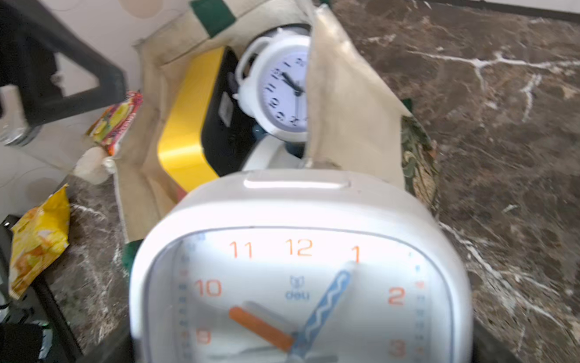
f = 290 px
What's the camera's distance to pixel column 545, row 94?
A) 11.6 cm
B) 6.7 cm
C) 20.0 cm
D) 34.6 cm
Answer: D
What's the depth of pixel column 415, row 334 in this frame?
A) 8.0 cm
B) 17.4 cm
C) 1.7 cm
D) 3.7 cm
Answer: A
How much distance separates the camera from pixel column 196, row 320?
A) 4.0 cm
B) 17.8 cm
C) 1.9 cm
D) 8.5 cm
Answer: D
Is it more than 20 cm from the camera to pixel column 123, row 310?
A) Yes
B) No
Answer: A
